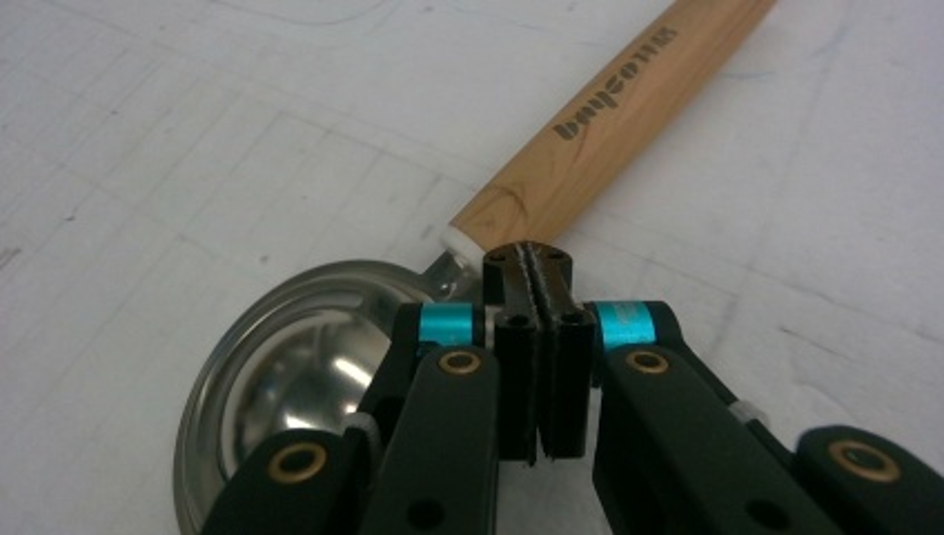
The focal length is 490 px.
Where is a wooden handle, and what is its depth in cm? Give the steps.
Location: (608, 123)
Endpoints: (586, 86), (644, 144)
Size in pixels = sqrt((644 - 586)^2 + (144 - 86)^2) = 82 px
Real size: about 2.0 cm
Distance from the camera = focal length * real size / size in pixels = 490 * 2.0 / 82 = 12.0 cm
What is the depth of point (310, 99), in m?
0.152
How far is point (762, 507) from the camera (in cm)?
4.6
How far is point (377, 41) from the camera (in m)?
0.158
